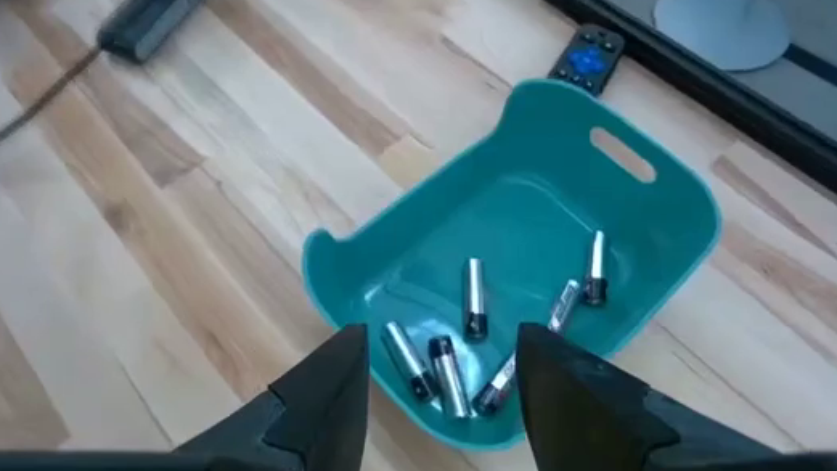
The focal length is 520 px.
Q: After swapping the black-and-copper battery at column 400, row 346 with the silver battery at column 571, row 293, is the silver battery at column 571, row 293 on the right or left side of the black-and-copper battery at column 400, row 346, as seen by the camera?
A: left
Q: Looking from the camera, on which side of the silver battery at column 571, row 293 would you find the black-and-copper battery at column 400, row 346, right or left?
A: left
